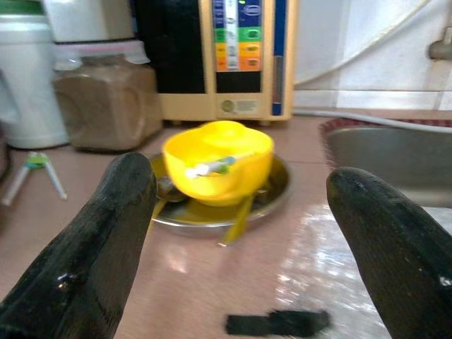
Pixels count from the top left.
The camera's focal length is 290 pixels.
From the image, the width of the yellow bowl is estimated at one hundred three millimetres.
